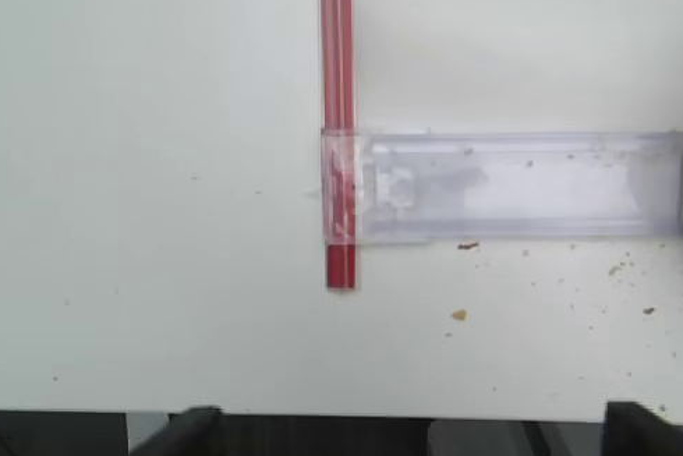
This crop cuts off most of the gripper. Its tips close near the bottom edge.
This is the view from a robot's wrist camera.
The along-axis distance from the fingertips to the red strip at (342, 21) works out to 142 mm.
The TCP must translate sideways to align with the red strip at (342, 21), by 22 mm to the left.
